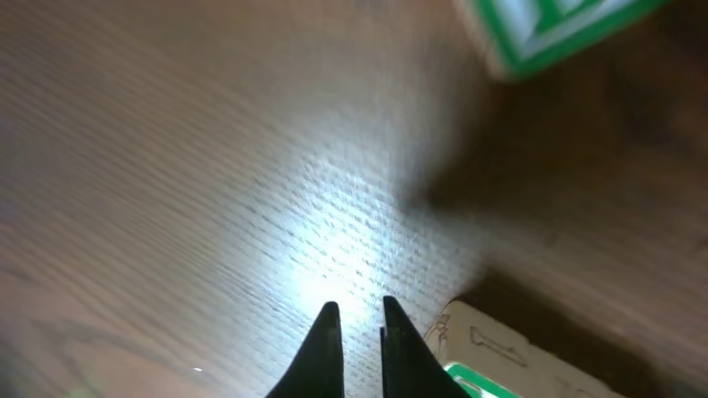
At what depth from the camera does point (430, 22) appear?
0.333ft

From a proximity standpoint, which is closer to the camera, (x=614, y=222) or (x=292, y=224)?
(x=614, y=222)

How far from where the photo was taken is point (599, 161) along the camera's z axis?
10.2 centimetres

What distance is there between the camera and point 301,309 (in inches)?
5.77

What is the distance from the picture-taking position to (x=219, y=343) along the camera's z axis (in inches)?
6.51

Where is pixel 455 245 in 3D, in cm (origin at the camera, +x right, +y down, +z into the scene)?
(3.5, 1.6, 12.1)

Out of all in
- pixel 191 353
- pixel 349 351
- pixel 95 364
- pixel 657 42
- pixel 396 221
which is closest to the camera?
pixel 657 42

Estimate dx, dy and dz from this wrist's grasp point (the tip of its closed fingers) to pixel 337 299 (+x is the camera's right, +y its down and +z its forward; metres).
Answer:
(-0.005, 0.005, 0.045)

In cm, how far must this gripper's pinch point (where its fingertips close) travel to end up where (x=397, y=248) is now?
4.0

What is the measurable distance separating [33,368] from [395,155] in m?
0.26

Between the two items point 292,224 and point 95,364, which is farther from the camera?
point 95,364

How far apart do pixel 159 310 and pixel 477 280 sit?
0.14 meters

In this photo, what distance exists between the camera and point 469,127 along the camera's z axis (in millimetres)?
108

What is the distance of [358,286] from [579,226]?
7.6cm

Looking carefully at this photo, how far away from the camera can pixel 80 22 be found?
13.0 centimetres

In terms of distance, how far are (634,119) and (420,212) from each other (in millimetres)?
64

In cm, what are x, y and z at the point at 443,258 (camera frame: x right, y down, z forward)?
(3.2, 2.1, 12.3)

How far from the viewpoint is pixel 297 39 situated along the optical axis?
0.11m

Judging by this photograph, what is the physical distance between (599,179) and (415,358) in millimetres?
80

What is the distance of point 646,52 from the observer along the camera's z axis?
0.09m

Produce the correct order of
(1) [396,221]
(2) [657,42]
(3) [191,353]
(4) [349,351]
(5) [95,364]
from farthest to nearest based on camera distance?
(5) [95,364] → (3) [191,353] → (4) [349,351] → (1) [396,221] → (2) [657,42]

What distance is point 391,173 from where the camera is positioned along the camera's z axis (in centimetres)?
11.8

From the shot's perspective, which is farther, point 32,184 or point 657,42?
point 32,184

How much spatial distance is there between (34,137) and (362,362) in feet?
0.56

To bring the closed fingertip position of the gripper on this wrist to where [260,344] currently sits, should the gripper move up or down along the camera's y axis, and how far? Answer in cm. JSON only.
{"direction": "down", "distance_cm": 3.1}

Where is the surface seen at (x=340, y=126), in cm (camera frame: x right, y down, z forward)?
(-0.3, -2.3, 11.8)

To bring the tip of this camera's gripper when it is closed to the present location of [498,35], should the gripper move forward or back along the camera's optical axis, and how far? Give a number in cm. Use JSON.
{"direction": "back", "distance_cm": 2.2}
